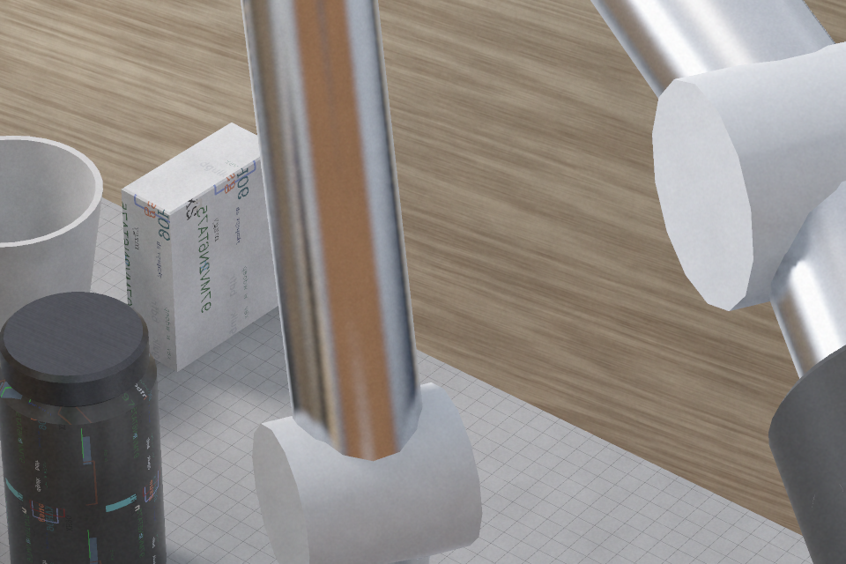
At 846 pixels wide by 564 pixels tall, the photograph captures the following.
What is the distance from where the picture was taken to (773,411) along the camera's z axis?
6.085 ft

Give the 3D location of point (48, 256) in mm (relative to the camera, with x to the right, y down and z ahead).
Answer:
(-155, -10, 1515)

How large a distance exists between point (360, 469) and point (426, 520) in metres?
0.032

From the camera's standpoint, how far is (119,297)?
5.286 feet

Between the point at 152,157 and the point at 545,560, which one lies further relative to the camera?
the point at 152,157

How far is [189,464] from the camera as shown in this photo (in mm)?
1518

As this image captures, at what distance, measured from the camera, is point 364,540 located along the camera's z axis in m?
1.312

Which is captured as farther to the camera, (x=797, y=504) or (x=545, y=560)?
(x=545, y=560)

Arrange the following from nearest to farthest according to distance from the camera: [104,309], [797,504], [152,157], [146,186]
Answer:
[797,504]
[104,309]
[146,186]
[152,157]

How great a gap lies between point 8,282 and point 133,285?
0.064 m

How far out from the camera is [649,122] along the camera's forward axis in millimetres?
1798

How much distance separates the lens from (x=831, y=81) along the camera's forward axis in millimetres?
939

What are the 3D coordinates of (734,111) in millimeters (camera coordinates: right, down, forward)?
(79, -43, 928)

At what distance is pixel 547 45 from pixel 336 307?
1.770 ft

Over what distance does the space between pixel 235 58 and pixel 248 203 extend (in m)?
0.377

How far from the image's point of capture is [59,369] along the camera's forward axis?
4.502 feet

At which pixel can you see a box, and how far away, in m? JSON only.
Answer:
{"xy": [199, 247], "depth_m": 1.543}

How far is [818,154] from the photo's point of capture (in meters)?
0.928
